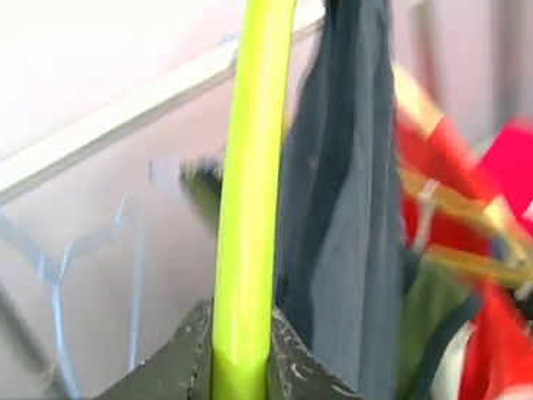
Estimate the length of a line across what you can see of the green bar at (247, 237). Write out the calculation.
True size ≈ 1.1 cm
Opposite edges: (220, 235), (275, 239)
Size in the image = sqrt((275 - 220)^2 + (239 - 235)^2) = 55 px
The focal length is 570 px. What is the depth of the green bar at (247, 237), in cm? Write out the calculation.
Distance from the camera = focal length * true size / size in the image = 570 * 1.1 / 55 = 11.4 cm
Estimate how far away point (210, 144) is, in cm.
78.5
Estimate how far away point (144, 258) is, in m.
0.81
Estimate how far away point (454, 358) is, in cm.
54.8
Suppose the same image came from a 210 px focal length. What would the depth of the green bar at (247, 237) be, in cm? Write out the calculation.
Distance from the camera = focal length * true size / size in the image = 210 * 1.1 / 55 = 4.2 cm
